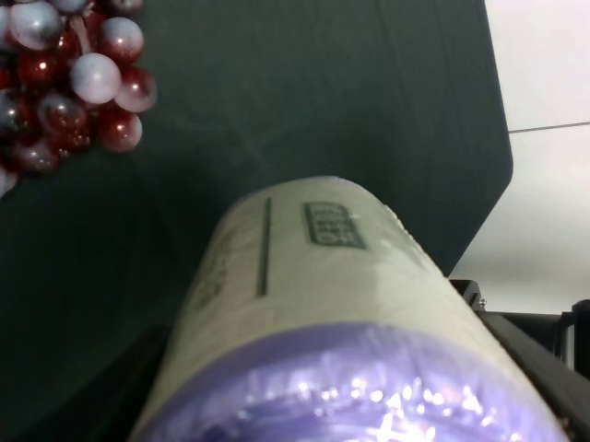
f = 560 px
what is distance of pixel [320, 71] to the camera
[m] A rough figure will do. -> 0.42 m from the camera.
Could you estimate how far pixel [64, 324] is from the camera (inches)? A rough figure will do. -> Roughly 10 in from the viewpoint.
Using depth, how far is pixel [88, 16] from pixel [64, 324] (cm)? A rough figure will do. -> 14 cm or so.
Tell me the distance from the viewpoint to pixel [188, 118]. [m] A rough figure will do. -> That's 0.32 m.
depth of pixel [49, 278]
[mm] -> Depth: 259 mm.
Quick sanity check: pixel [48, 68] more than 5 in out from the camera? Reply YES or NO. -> YES
